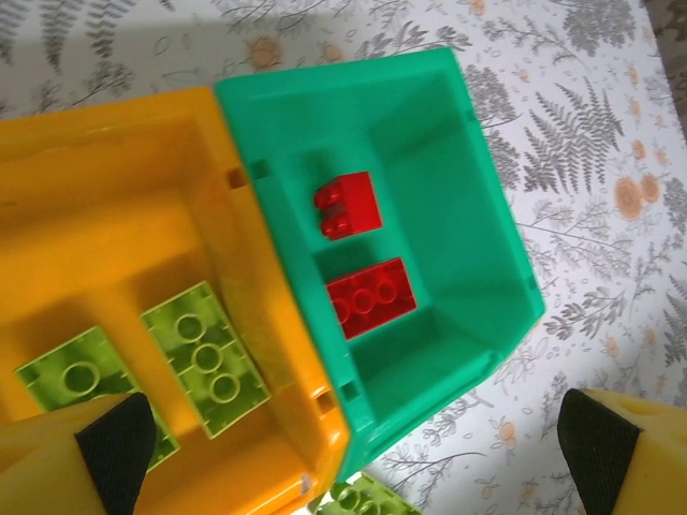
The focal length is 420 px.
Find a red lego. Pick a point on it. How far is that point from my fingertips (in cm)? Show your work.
Where the fingertips would meet: at (355, 411), depth ≈ 9.4 cm
Red lego: at (373, 295), depth ≈ 23.0 cm
Forward = object depth - fingertip depth = 23.0 - 9.4 = 13.6 cm
Right of the fingertips ≈ 1.2 cm
Down from the fingertips ≈ -1.4 cm
Total distance = sqrt(forward^2 + right^2 + down^2) = sqrt(13.6^2 + 1.2^2 + (-1.4)^2) = 13.7 cm
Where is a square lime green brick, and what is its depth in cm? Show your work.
Pixel: (218, 376)
Opposite edges: (173, 297), (240, 416)
Size in pixels = sqrt((240 - 173)^2 + (416 - 297)^2) = 137 px
Physical size ≈ 6.3 cm
Distance = focal length * physical size / size in pixels = 420 * 6.3 / 137 = 19.3 cm
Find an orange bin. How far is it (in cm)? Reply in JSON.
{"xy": [130, 208], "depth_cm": 20.0}
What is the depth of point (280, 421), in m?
0.205
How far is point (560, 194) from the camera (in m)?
0.347
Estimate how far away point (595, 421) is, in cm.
8.1
